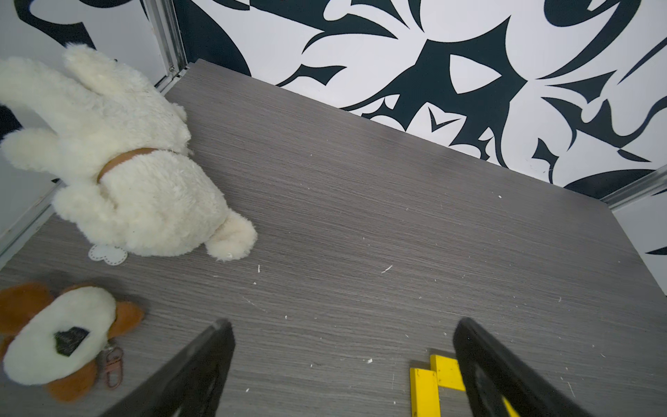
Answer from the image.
deeper object, the white plush toy @ (126, 173) vs the point at (448, 357): the point at (448, 357)
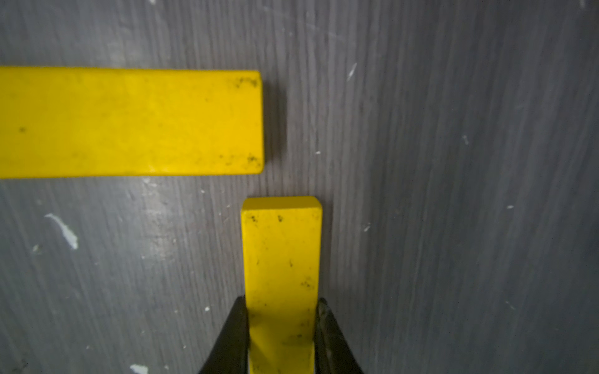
deeper object, the point at (333, 179) vs the point at (95, 81): the point at (333, 179)
